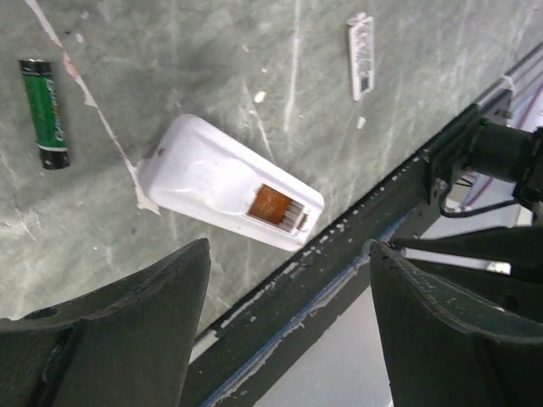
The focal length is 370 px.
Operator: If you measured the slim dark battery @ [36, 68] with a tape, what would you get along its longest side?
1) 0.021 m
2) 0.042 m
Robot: 2)
